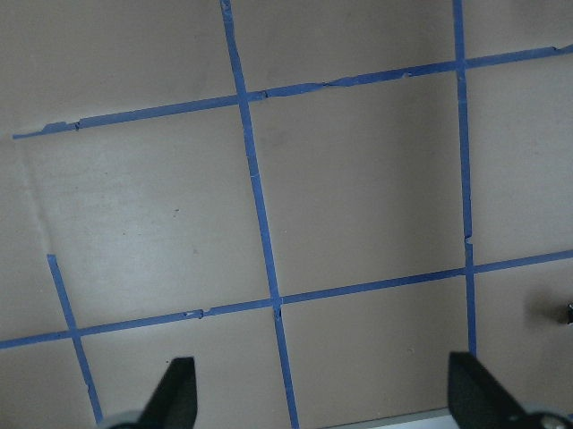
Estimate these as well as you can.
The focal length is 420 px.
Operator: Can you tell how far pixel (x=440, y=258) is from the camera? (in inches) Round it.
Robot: 20 in
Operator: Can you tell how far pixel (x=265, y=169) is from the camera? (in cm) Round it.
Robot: 47 cm
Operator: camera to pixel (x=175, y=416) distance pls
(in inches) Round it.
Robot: 5 in
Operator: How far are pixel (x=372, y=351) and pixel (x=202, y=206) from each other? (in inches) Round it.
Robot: 11 in
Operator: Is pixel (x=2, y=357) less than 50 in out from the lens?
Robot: yep
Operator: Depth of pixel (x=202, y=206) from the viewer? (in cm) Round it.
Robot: 48 cm
